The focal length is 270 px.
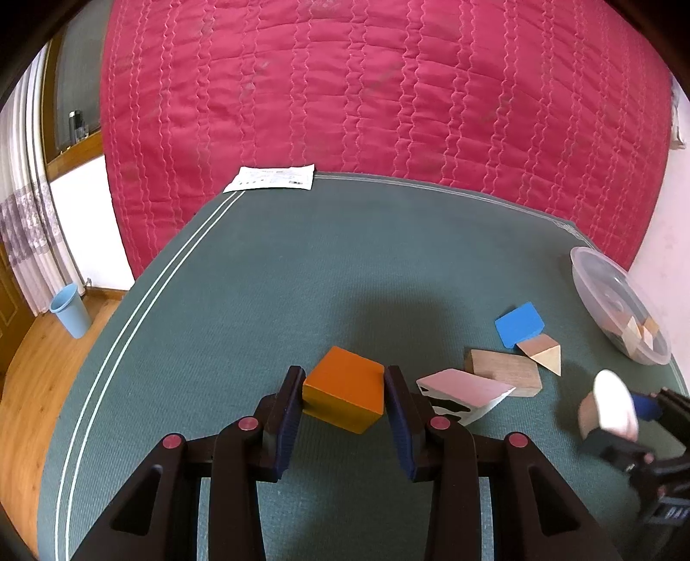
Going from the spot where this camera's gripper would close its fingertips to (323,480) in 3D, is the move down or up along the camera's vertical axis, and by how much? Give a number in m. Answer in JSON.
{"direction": "down", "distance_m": 0.056}

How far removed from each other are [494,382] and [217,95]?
0.598 meters

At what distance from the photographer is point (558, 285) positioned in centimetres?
25.6

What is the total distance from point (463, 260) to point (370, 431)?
0.213 m

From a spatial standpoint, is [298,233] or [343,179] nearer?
[298,233]

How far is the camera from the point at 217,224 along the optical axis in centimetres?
29.4

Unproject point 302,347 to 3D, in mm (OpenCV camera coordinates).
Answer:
(-29, 31, 174)

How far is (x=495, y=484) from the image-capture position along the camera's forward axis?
0.057m

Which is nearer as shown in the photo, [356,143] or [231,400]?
[231,400]

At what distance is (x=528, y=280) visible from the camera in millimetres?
256

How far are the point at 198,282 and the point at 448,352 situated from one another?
0.216 m

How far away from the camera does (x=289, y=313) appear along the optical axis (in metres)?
0.195

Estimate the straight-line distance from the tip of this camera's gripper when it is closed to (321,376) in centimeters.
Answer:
3.3

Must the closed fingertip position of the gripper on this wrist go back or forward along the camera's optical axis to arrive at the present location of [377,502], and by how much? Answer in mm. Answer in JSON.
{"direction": "back", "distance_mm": 26}

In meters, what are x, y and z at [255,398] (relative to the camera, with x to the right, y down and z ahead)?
(-0.054, 0.057, 0.143)

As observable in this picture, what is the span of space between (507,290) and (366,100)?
1.306 feet

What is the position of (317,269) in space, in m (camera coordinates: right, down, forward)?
(-0.026, -0.029, 0.237)

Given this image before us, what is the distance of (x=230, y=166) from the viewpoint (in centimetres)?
44.7

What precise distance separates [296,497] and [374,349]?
0.106 m

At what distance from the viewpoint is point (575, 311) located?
223 mm

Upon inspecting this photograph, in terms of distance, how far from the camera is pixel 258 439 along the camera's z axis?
0.073 m

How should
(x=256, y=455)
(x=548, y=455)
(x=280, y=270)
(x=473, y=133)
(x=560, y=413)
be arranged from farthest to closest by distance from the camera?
1. (x=473, y=133)
2. (x=280, y=270)
3. (x=560, y=413)
4. (x=548, y=455)
5. (x=256, y=455)

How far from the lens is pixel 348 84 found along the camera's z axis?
358mm

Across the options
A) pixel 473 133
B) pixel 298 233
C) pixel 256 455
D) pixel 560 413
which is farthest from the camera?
pixel 473 133

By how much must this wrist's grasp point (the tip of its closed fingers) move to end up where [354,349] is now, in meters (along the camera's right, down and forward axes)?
(0.005, -0.003, 0.045)

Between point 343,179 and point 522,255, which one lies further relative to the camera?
point 343,179

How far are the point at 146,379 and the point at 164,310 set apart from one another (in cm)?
6.8
